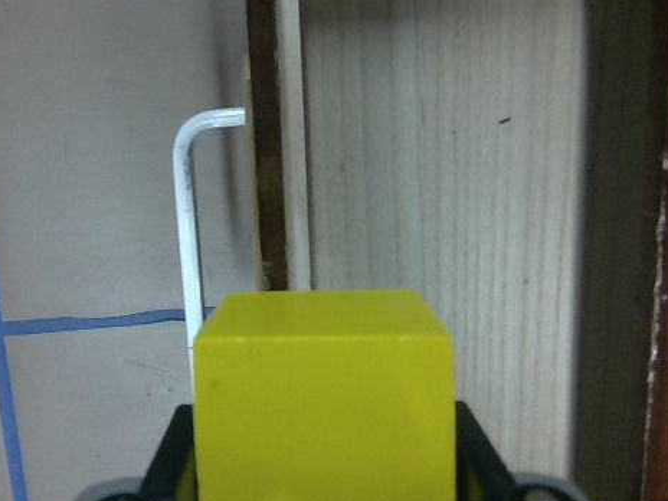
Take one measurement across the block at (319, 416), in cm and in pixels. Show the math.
Actual size ≈ 4.9 cm
Edge pixels: (195, 416), (452, 416)
Size in the image = 452 - 195 = 257 px
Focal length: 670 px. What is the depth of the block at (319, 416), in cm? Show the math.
Depth = focal length * actual size / size in the image = 670 * 4.9 / 257 = 12.8 cm
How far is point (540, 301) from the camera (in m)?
0.317
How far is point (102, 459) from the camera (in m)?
0.460
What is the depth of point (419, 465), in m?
0.126
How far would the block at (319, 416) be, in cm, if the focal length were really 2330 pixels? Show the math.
Depth = focal length * actual size / size in the image = 2330 * 4.9 / 257 = 44.4 cm
